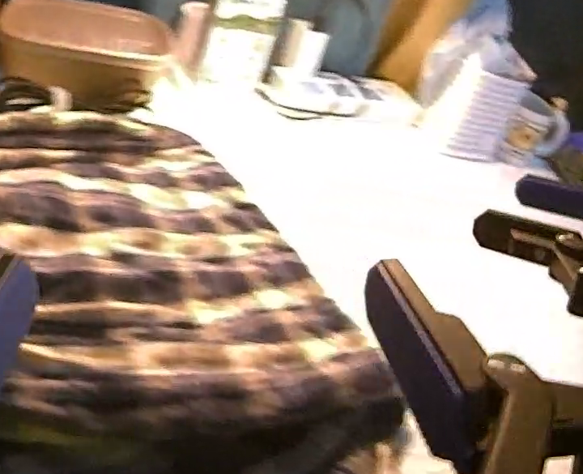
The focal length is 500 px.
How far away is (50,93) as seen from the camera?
0.34m

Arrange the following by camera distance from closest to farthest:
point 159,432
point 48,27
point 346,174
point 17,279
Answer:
point 17,279, point 159,432, point 48,27, point 346,174

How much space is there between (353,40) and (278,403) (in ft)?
1.55

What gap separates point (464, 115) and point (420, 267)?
9.38 inches

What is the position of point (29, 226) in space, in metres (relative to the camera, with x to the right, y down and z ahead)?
(-0.108, -0.001, 0.188)

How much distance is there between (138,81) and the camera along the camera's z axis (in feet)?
1.32

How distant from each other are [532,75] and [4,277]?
0.60 meters

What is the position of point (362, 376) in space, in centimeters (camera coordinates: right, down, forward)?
(3.5, 6.7, 23.0)

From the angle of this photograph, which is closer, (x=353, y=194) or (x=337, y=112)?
(x=353, y=194)

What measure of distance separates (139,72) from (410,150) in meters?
0.32

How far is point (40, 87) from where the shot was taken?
343 mm

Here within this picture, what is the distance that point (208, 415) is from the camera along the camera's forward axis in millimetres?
175

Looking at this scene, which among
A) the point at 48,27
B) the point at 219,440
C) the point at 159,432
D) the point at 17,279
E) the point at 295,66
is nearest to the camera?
the point at 17,279

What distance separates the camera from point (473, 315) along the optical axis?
378 mm

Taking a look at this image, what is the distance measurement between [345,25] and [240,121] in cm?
18.6

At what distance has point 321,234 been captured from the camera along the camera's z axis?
38.6 centimetres

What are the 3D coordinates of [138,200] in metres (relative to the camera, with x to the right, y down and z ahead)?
(-0.081, -0.018, 0.255)

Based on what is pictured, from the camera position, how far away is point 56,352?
15.6 cm

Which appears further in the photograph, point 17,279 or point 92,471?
point 92,471

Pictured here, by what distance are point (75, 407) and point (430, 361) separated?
0.371ft

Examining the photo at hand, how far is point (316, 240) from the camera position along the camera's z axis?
0.38m

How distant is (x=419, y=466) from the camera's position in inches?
10.28

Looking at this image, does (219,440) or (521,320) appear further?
(521,320)
